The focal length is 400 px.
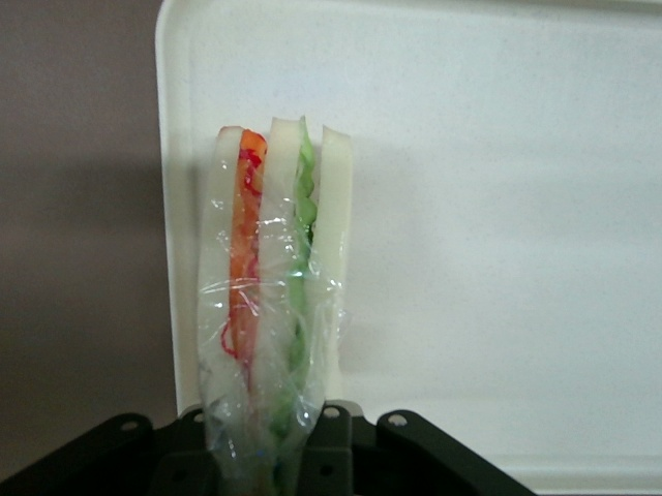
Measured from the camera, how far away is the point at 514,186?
202 millimetres

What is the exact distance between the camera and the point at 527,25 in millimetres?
183

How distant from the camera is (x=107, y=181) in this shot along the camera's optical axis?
0.626 ft

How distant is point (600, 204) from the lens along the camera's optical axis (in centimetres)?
20.8

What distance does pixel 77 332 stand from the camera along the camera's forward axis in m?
0.211

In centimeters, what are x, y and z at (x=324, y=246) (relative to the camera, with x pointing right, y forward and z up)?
(-0.3, 13.8, 0.2)

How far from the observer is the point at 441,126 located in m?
0.192

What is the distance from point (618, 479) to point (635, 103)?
22.9cm

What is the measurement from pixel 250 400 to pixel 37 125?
0.167 metres

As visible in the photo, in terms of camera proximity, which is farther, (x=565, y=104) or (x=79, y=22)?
(x=565, y=104)

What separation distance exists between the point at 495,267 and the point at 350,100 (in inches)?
4.51

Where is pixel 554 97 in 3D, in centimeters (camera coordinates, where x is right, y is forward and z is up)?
(10.7, 19.2, 7.5)

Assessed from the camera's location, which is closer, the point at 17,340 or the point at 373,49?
the point at 373,49

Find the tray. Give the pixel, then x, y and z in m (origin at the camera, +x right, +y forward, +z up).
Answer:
(498, 208), at (0.084, 0.205, 0.023)

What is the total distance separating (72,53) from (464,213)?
7.71 inches

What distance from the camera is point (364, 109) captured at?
18.8 centimetres

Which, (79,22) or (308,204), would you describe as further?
(79,22)

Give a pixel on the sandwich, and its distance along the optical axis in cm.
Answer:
(275, 290), 12.2 cm

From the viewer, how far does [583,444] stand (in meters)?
0.249
